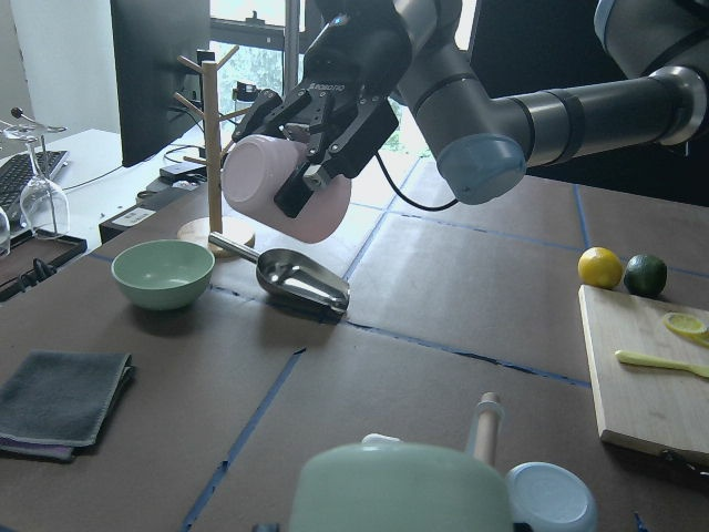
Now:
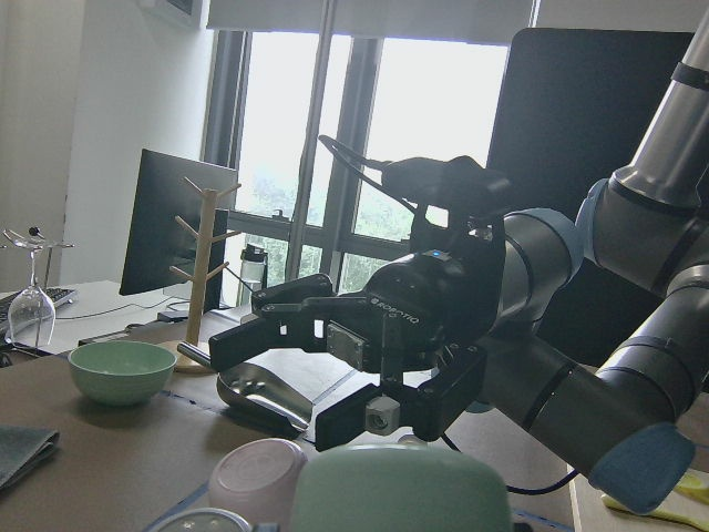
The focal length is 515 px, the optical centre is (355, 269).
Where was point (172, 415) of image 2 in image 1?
[221, 311]
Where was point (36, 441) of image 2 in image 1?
[115, 368]
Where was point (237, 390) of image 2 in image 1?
[276, 277]
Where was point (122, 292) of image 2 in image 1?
[125, 161]
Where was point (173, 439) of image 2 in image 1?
[231, 340]
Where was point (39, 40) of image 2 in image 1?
out of view
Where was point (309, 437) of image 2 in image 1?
[350, 317]
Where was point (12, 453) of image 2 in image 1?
[98, 384]
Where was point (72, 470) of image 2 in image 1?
[154, 389]
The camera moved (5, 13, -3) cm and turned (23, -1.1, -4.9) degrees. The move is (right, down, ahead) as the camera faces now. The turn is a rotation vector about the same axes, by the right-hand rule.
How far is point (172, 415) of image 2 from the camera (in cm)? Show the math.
In image 1: (221, 311)
Lens distortion: small
Corrected for the turn = (221, 311) rotated by (-23, 1.1, 4.9) degrees = (203, 524)
Disparity in y = 524 − 415 = 109 px
Pixels from centre = 524 − 269 = 255 px
Depth = (focal length × move down − pixels from centre × move ahead) / disparity = (515 × 13 − 255 × (-3)) / 109 = (6695 − (-765)) / 109 = 7460 / 109 = 68.4 cm
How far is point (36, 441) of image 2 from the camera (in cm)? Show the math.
In image 1: (115, 368)
Lens distortion: small
Corrected for the turn = (115, 368) rotated by (-23, 1.1, 4.9) degrees = (69, 586)
Disparity in y = 586 − 441 = 145 px
Pixels from centre = 586 − 269 = 317 px
Depth = (focal length × move down − pixels from centre × move ahead) / disparity = (515 × 13 − 317 × (-3)) / 145 = (6695 − (-951)) / 145 = 7646 / 145 = 52.7 cm
